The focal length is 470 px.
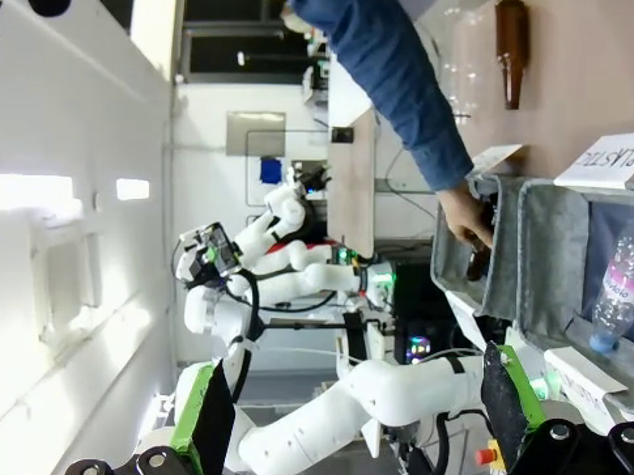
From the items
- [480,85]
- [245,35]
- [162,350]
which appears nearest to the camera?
[480,85]

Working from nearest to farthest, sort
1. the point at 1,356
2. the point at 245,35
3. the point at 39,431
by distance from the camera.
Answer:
1. the point at 1,356
2. the point at 39,431
3. the point at 245,35

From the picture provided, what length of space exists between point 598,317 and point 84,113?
136.10 inches

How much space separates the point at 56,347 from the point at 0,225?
0.894 meters

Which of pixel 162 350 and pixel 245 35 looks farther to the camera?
pixel 245 35

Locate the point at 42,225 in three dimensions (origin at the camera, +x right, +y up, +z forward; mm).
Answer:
(-1614, 81, 2478)

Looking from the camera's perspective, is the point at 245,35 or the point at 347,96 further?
the point at 245,35

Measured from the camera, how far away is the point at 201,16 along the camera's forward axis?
19.036ft

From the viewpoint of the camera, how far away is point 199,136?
600.0 cm

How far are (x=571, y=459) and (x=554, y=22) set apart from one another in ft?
2.385

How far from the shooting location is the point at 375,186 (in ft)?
6.604

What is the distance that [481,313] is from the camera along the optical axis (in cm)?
69.1

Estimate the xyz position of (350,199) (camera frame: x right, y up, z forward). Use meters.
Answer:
(0.155, 0.174, 2.172)

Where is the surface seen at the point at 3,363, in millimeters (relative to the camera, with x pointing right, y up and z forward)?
(-1551, -598, 1926)

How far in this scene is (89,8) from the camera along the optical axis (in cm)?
296.0

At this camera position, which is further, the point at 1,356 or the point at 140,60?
the point at 140,60

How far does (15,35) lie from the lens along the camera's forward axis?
202.0cm

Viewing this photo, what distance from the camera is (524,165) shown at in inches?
29.37

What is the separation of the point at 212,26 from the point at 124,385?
4.568 meters

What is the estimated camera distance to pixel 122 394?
3.679 metres

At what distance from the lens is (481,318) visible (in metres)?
0.738

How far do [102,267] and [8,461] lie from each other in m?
1.884

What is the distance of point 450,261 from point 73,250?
2759 mm
